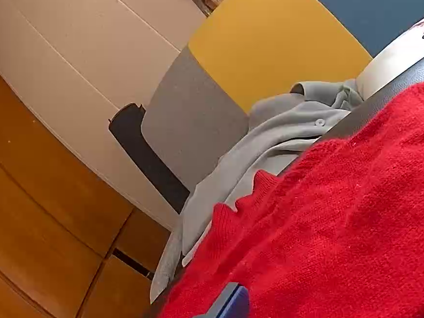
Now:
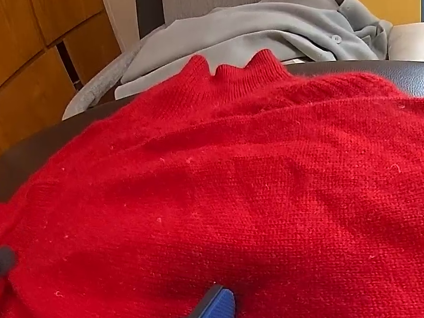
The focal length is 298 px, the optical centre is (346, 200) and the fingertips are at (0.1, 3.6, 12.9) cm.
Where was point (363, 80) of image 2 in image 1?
[323, 146]
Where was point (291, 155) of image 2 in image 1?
[298, 220]
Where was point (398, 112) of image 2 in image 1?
[353, 149]
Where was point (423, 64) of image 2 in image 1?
[379, 92]
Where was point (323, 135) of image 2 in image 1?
[313, 195]
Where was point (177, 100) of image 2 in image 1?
[220, 242]
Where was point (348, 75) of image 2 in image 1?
[313, 148]
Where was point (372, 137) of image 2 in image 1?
[343, 177]
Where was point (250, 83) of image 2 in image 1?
[258, 201]
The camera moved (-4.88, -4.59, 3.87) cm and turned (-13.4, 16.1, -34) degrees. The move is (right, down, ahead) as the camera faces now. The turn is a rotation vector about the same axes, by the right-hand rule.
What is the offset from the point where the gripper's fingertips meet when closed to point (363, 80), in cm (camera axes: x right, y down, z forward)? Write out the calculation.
Match in image 1: (323, 146)
Lens distortion: small
With the camera's turn undone = (323, 146) rotated by (13.4, -16.1, 34) degrees = (296, 38)
Disparity in x = 296 - 363 = -67 px
Pixels from centre = 296 - 346 = -50 px
Depth = (focal length * move right - pixels from centre * move ahead) / disparity = (298 * (-4.88) - (-50) * 3.87) / (-67) = (-1454.24 - (-193.5)) / (-67) = -1260.74 / (-67) = 18.8 cm
Right of the camera ~ 1.1 cm
Down from the camera ~ -8.1 cm
Offset = (right, down, depth) - fingertips = (1.1, -8.1, 18.8) - (0.1, 3.6, 12.9) = (1.0, -11.7, 5.9) cm
Between the fingers? no
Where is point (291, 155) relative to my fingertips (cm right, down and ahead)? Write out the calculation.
Match in image 1: (298, 220)
Lens distortion: small
With the camera's turn undone = (298, 220) rotated by (13.4, -16.1, 34) degrees = (226, 92)
Disparity in x = 226 - 291 = -65 px
Pixels from centre = 226 - 346 = -120 px
Depth = (focal length * move right - pixels from centre * move ahead) / disparity = (298 * (-4.88) - (-120) * 3.87) / (-65) = (-1454.24 - (-464.4)) / (-65) = -989.84 / (-65) = 15.2 cm
Right of the camera = (x - centre x) * depth / focal length = (291 - 346) * 15.2 / 298 = -2.8 cm
Down from the camera = (y - centre y) * depth / focal length = (155 - 200) * 15.2 / 298 = -2.3 cm
Offset = (right, down, depth) - fingertips = (-2.8, -2.3, 15.2) - (0.1, 3.6, 12.9) = (-2.9, -5.9, 2.3) cm
Between the fingers? no
